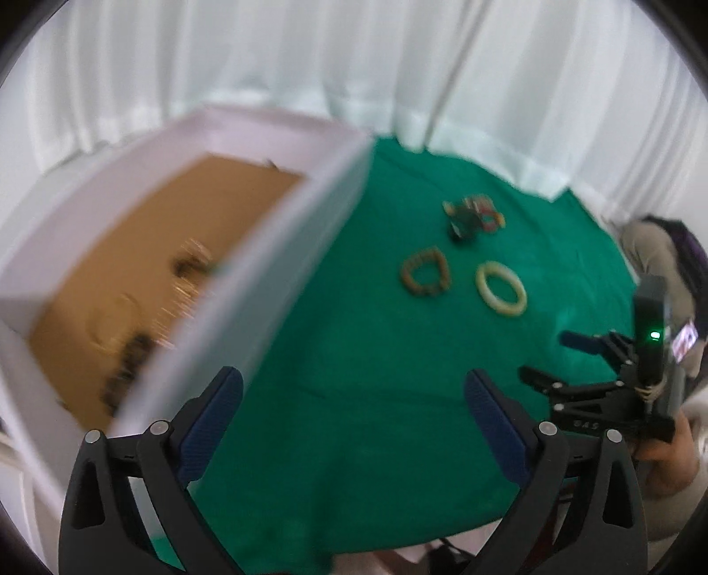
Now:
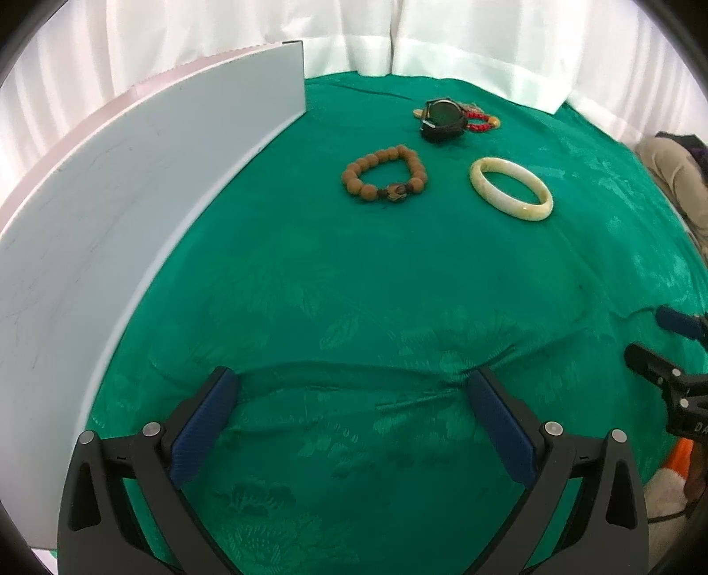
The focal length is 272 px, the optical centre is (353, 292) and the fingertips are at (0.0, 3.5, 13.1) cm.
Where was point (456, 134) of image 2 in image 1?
[472, 237]
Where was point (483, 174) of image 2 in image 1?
[485, 278]
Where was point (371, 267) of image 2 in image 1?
[418, 341]
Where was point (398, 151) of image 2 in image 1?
[433, 253]
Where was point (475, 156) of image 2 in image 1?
[481, 258]
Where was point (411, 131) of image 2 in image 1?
[441, 228]
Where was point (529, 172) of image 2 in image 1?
[516, 276]
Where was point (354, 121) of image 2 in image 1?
[402, 211]
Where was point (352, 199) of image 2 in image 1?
[406, 292]
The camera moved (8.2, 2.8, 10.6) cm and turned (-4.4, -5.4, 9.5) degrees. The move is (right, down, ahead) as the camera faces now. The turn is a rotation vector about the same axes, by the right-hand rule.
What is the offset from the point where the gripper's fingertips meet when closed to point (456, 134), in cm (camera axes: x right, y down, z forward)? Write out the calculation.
Match in image 1: (472, 237)
Lens distortion: too large to triangulate
Estimated depth ≈ 23.1 cm
Right of the camera ≈ 10.7 cm
Down from the camera ≈ -16.3 cm
From the fingertips = (right, down, depth) − fingertips = (10.7, -16.3, 23.1) − (0.0, 3.5, 13.1) = (10.7, -19.8, 10.0) cm
Is that point where the fingertips would close? no
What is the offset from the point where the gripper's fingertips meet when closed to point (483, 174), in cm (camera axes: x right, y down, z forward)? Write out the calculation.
Match in image 1: (485, 278)
Lens distortion: too large to triangulate
Estimated depth ≈ 20.1 cm
Right of the camera ≈ 11.3 cm
Down from the camera ≈ -10.3 cm
From the fingertips = (right, down, depth) − fingertips = (11.3, -10.3, 20.1) − (0.0, 3.5, 13.1) = (11.3, -13.8, 7.0) cm
Is that point where the fingertips would close? no
